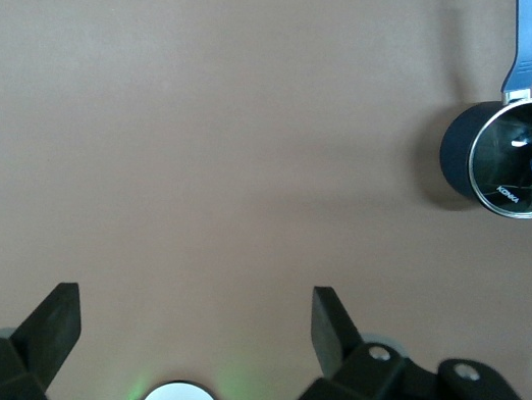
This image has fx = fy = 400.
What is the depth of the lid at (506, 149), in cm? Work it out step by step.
True size ≈ 15.7 cm
Edges: (506, 106), (506, 215)
Size in the image = 215 - 106 = 109 px
Distance from the camera = focal length · true size / size in the image = 400 · 15.7 / 109 = 57.6 cm
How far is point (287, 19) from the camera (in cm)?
59.9
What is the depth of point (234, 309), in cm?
68.4
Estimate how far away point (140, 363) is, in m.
0.704
